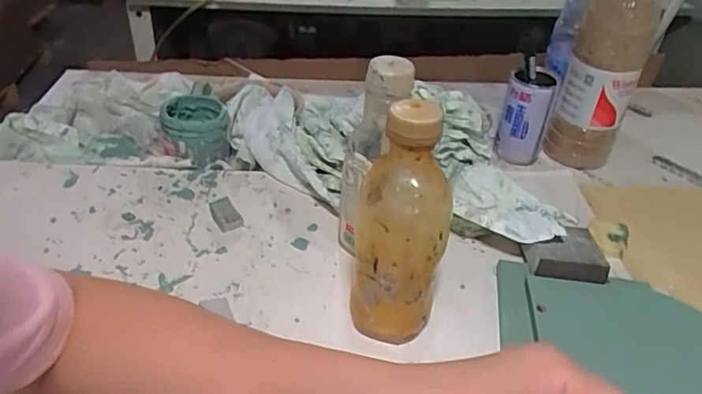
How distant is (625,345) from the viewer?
0.497 m

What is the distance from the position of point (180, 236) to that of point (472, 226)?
311mm

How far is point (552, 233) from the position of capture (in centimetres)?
53.0

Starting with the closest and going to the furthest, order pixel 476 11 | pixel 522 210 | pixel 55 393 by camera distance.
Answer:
pixel 55 393, pixel 522 210, pixel 476 11

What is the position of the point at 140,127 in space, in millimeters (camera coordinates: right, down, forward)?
(-276, -91, 696)

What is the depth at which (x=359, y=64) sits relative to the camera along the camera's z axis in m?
0.866

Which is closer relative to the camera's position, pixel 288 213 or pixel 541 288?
pixel 541 288

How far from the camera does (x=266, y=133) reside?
0.678m

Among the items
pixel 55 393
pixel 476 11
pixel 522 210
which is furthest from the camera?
pixel 476 11

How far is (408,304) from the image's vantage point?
439mm

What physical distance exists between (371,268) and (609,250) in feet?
0.984

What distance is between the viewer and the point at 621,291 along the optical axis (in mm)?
507

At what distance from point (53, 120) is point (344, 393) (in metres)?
0.586

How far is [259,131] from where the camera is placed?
27.19 inches

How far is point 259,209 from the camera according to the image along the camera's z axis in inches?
23.80

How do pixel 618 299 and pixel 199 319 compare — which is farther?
pixel 618 299

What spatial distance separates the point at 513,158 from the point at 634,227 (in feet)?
0.655

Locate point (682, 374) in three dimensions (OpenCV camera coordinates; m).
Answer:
(0.299, 0.160, 0.480)

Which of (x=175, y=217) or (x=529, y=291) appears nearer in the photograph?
(x=529, y=291)

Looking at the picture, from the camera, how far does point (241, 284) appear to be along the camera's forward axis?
51.9 centimetres

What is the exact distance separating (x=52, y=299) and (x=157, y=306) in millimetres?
55

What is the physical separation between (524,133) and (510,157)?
43 mm

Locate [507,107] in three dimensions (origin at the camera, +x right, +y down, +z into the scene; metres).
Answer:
(0.211, -0.121, 0.717)
